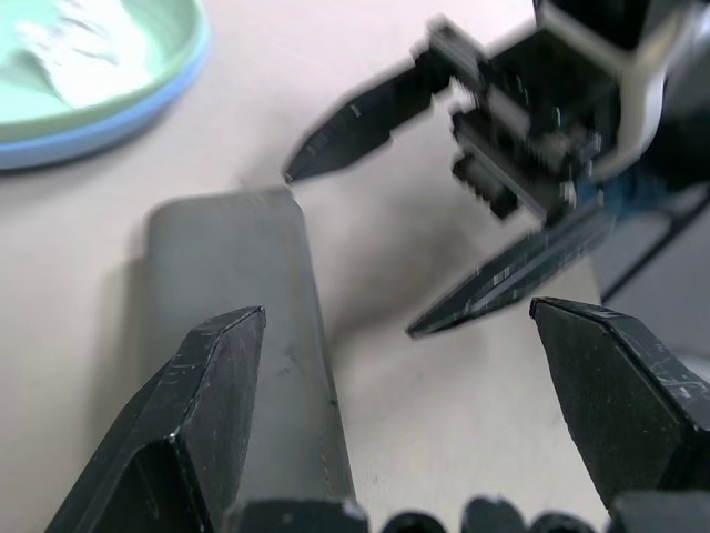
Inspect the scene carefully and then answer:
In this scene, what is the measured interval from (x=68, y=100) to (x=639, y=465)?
240mm

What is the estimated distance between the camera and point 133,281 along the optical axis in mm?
163

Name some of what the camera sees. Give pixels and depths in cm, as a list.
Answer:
- case (246, 261): 17.6 cm

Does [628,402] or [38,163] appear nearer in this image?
[628,402]

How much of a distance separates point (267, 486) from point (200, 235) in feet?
0.323

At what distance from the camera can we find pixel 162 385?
0.216 ft

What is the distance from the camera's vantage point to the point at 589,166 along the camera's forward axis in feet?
0.475

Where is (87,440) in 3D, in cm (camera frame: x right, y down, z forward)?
(-8.1, 5.2, 13.1)

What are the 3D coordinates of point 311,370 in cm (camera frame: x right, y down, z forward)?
(-1.6, 3.7, 15.8)

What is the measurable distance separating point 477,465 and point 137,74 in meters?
0.230

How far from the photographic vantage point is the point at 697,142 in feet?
0.490

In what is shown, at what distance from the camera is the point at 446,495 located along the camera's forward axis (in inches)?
5.86

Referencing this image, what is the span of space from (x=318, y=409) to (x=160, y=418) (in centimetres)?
9.6

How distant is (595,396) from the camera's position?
78 mm

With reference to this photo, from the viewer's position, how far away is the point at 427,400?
0.541 feet

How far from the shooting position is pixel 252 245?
18.1 centimetres

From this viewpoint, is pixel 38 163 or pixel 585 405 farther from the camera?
pixel 38 163

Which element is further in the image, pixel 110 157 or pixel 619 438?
pixel 110 157
